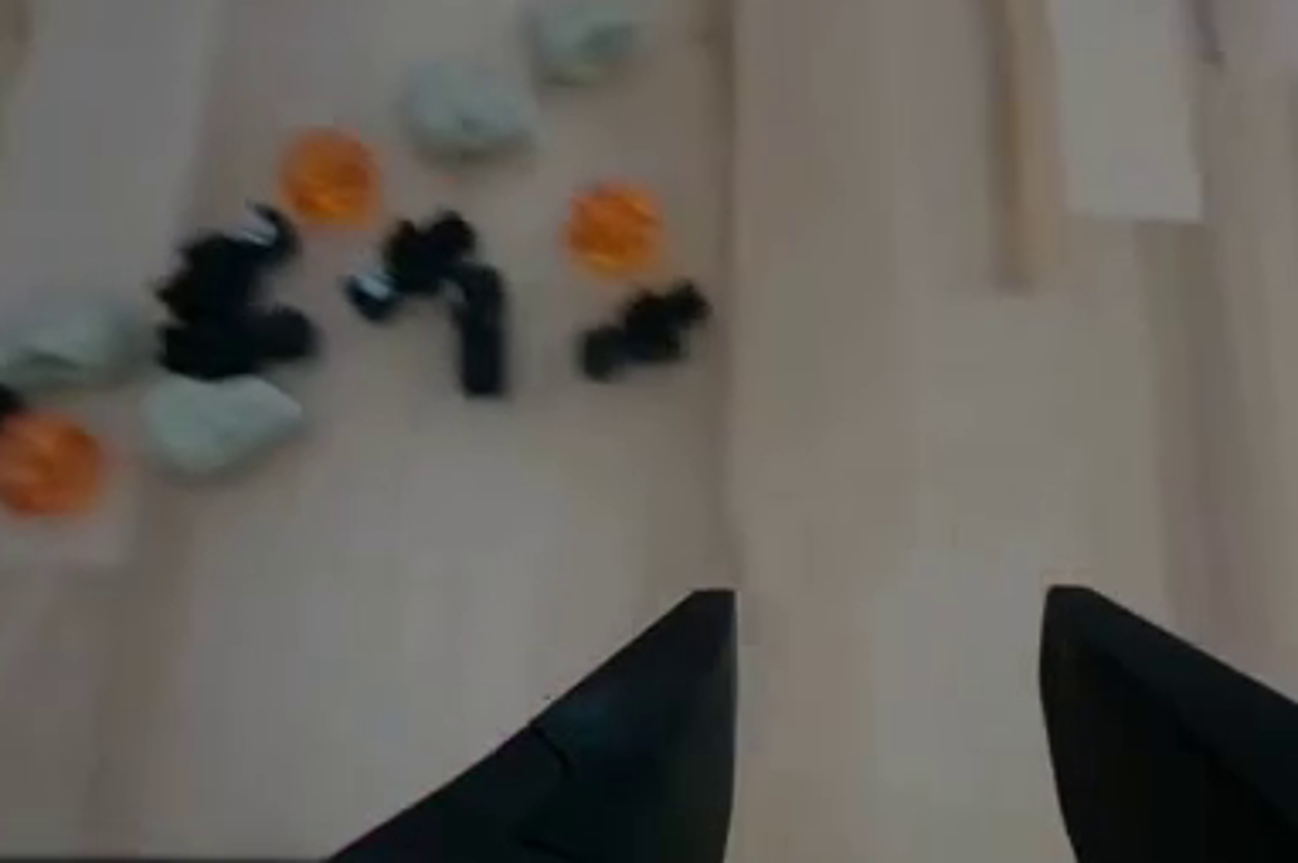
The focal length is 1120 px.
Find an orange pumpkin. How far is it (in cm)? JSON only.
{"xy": [39, 453], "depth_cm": 24.9}
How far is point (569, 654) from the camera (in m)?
0.257
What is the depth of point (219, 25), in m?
0.292
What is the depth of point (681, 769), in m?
0.078
